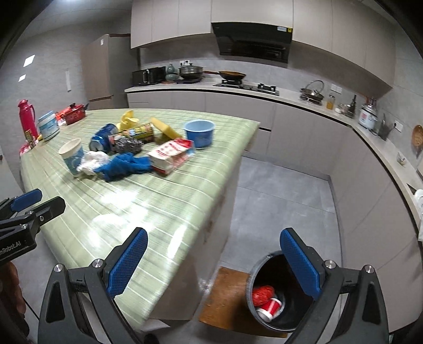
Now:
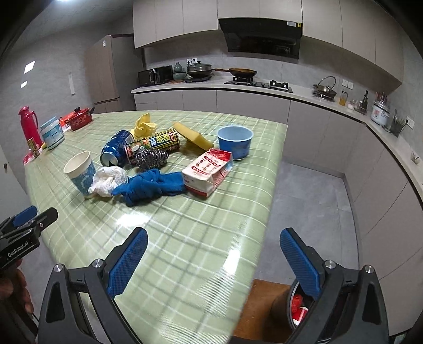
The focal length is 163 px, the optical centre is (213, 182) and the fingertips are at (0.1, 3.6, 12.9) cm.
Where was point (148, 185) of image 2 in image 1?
[122, 164]
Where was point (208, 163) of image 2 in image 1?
[171, 148]
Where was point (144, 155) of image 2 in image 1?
[123, 143]
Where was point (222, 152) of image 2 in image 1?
[185, 140]
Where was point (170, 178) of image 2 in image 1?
[140, 160]
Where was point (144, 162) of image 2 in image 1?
[123, 148]
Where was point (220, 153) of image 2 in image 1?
[183, 142]
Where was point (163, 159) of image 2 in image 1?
[138, 147]
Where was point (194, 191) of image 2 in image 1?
[157, 169]
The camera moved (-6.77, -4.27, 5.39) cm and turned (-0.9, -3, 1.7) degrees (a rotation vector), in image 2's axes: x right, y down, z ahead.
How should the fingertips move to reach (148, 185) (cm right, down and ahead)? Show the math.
Same point in image 1: (122, 164)
Lens distortion: too large to triangulate
Depth by eye ~ 25.6 cm
Right of the camera ~ -10.7 cm
Down from the camera ~ 0.6 cm
Offset = (right, down, depth) - fingertips = (-10.7, 0.6, 25.6) - (0.1, 3.6, 12.9) = (-10.8, -3.0, 12.7) cm
Would the fingertips close on that exact spot? no
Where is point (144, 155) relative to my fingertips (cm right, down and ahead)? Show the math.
Same point in image 1: (123, 143)
Lens distortion: too large to triangulate
Depth by eye ~ 30.8 cm
Right of the camera ~ -14.0 cm
Down from the camera ~ -5.4 cm
Offset = (right, down, depth) - fingertips = (-14.0, -5.4, 30.8) - (0.1, 3.6, 12.9) = (-14.1, -9.0, 17.9) cm
Would the fingertips close on that exact spot? no
